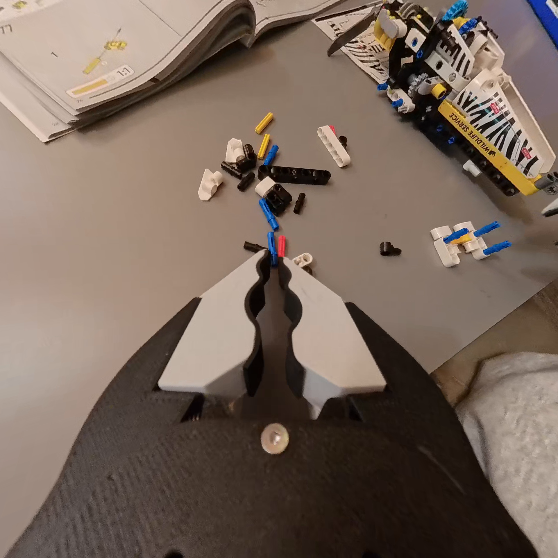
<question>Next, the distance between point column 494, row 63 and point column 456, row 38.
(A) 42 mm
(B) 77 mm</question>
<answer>(A)</answer>
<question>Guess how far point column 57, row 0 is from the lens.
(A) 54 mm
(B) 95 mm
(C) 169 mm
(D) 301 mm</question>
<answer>(C)</answer>
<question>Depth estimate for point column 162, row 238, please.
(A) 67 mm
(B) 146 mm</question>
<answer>(B)</answer>
